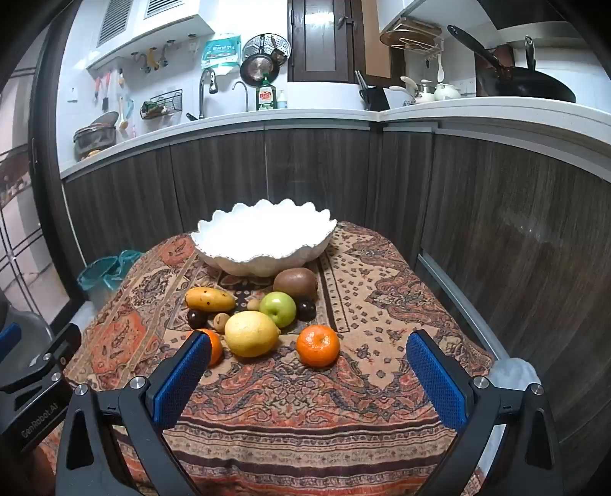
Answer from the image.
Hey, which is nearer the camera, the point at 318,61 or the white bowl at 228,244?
In the depth comparison of the point at 318,61 and the white bowl at 228,244, the closer one is the white bowl at 228,244.
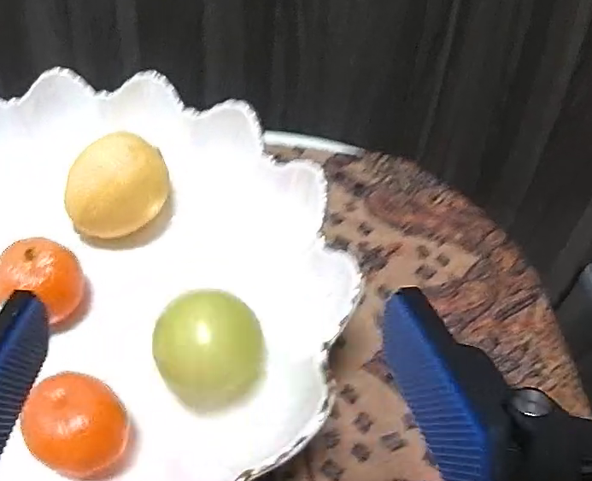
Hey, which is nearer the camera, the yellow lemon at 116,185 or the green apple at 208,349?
In the depth comparison of the yellow lemon at 116,185 and the green apple at 208,349, the closer one is the green apple.
